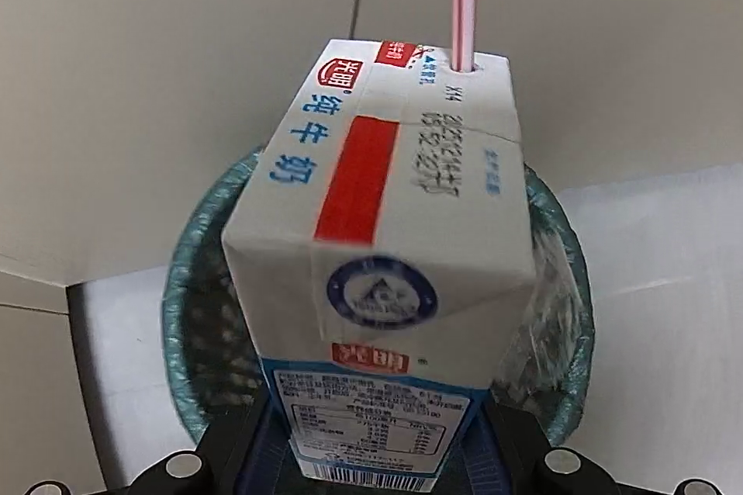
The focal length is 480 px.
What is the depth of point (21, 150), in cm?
22.2
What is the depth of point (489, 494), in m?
0.079
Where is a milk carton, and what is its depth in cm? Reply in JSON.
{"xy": [375, 250], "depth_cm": 5.5}
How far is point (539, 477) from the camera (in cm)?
7.1
